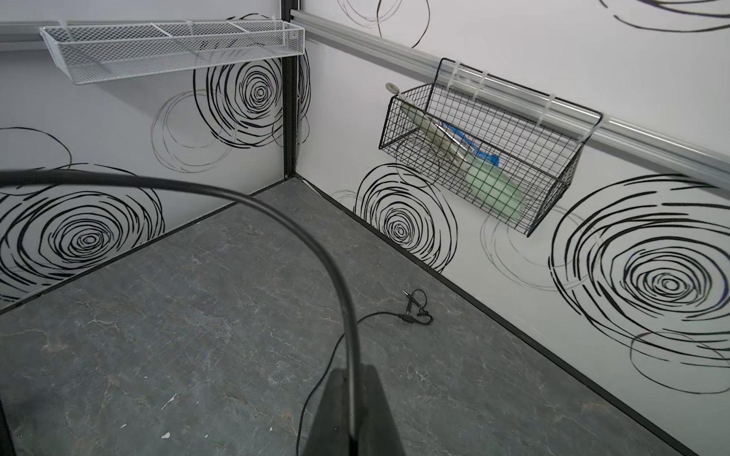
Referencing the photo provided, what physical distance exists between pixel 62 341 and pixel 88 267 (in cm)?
21.0

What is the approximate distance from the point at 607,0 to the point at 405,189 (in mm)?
455

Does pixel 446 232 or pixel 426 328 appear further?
pixel 446 232

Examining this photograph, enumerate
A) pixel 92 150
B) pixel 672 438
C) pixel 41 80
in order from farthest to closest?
pixel 672 438 → pixel 92 150 → pixel 41 80

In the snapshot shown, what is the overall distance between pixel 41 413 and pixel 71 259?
12.11 inches

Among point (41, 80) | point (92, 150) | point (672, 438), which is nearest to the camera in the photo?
point (41, 80)

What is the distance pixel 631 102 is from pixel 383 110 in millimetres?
436

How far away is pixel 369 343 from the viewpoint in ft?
1.860

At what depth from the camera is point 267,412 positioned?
45.2cm

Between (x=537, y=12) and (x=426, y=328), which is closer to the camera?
(x=537, y=12)

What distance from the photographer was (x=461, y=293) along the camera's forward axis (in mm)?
724

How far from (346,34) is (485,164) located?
42.6 cm

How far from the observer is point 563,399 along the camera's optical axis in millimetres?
566

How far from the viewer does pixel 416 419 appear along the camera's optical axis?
1.610 feet

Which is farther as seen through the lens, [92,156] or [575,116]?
[92,156]

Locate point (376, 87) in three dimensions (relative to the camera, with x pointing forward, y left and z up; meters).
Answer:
(0.658, -0.025, 0.311)

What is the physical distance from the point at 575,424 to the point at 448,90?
61.2 centimetres

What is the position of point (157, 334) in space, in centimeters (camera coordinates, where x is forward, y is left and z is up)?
(49.8, 37.7, -18.1)

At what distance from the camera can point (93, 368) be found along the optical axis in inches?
17.43

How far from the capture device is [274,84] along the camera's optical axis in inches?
30.17

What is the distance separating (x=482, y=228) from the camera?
2.131ft

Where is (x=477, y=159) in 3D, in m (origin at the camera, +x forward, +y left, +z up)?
(0.423, -0.165, 0.095)

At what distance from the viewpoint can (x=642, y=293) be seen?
513 millimetres
